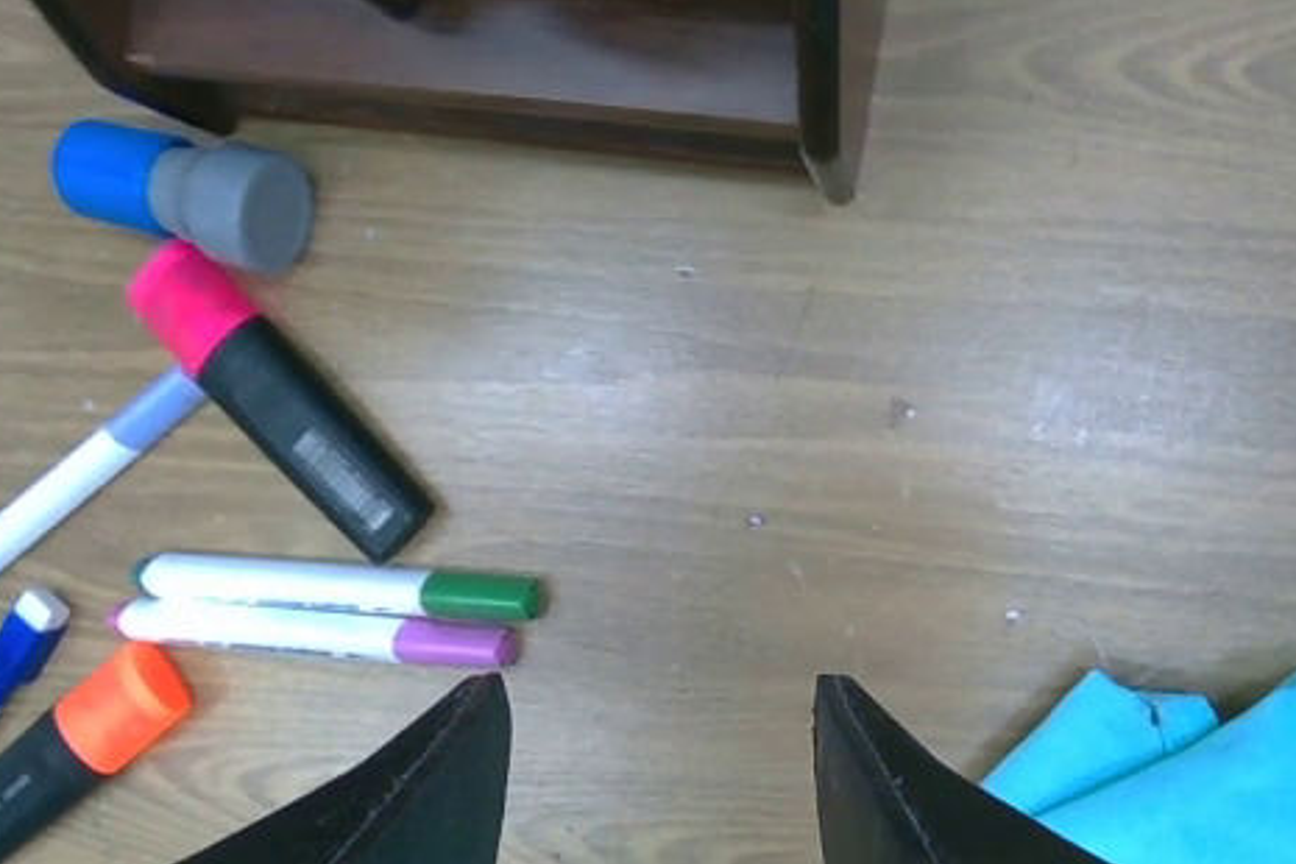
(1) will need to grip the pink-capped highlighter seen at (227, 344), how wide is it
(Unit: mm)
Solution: 25
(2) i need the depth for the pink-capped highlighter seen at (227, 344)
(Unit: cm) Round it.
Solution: 30
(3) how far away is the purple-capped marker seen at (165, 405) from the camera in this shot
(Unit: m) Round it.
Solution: 0.31
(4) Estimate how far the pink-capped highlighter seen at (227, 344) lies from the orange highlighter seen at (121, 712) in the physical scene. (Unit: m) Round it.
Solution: 0.11
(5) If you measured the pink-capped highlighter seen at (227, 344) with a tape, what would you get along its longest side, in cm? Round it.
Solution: 11
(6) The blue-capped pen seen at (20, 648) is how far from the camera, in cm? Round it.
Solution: 32
